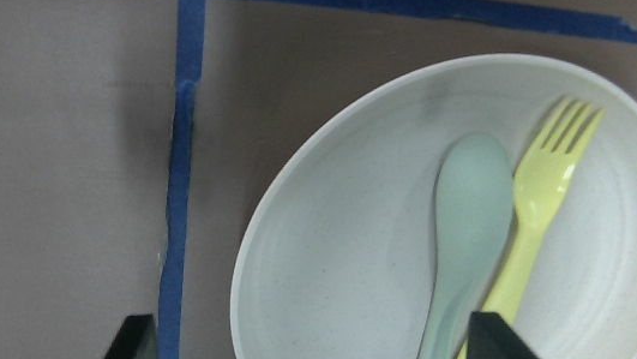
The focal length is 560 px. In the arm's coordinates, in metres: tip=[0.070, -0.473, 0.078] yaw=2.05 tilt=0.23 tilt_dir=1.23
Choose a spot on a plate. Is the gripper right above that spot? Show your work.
Plate: at (334, 305)
Going straight down, the gripper lands at: (276, 230)
Offset right in the picture ≈ 0.027 m
Offset up in the picture ≈ -0.044 m
Picture right, in the arm's axes = (cos(yaw), sin(yaw)) = (cos(2.05), sin(2.05)) = (-0.461, 0.887)
Picture up, in the arm's axes = (-sin(yaw), cos(yaw)) = (-0.887, -0.461)
Move = offset right × picture right + offset up × picture up = 0.027 × (-0.461, 0.887) + (-0.044) × (-0.887, -0.461) = (0.027, 0.044) m
New position = tip + move = (0.070, -0.473) + (0.027, 0.044) = (0.097, -0.429) m
Distance to move = √(0.027² + 0.044²) = 0.052 m
Lined up (within 0.02 m)? 0.052 ≥ 0.02, so no
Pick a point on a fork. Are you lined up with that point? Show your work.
Fork: at (520, 269)
Going straight down, the gripper lands at: (276, 230)
Offset right in the picture ≈ 0.109 m
Offset up in the picture ≈ -0.029 m
Picture right, in the arm's axes = (cos(yaw), sin(yaw)) = (cos(2.05), sin(2.05)) = (-0.461, 0.887)
Picture up, in the arm's axes = (-sin(yaw), cos(yaw)) = (-0.887, -0.461)
Move = offset right × picture right + offset up × picture up = 0.109 × (-0.461, 0.887) + (-0.029) × (-0.887, -0.461) = (-0.025, 0.110) m
New position = tip + move = (0.070, -0.473) + (-0.025, 0.110) = (0.045, -0.363) m
Distance to move = √((-0.025)² + 0.110²) = 0.113 m
Lined up (within 0.02 m)? 0.113 ≥ 0.02, so no
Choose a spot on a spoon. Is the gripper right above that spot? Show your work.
Spoon: at (462, 281)
Going straight down, the gripper lands at: (276, 230)
Offset right in the picture ≈ 0.081 m
Offset up in the picture ≈ -0.032 m
Picture right, in the arm's axes = (cos(yaw), sin(yaw)) = (cos(2.05), sin(2.05)) = (-0.461, 0.887)
Picture up, in the arm's axes = (-sin(yaw), cos(yaw)) = (-0.887, -0.461)
Move = offset right × picture right + offset up × picture up = 0.081 × (-0.461, 0.887) + (-0.032) × (-0.887, -0.461) = (-0.009, 0.087) m
New position = tip + move = (0.070, -0.473) + (-0.009, 0.087) = (0.061, -0.386) m
Distance to move = √((-0.009)² + 0.087²) = 0.087 m
Lined up (within 0.02 m)? 0.087 ≥ 0.02, so no
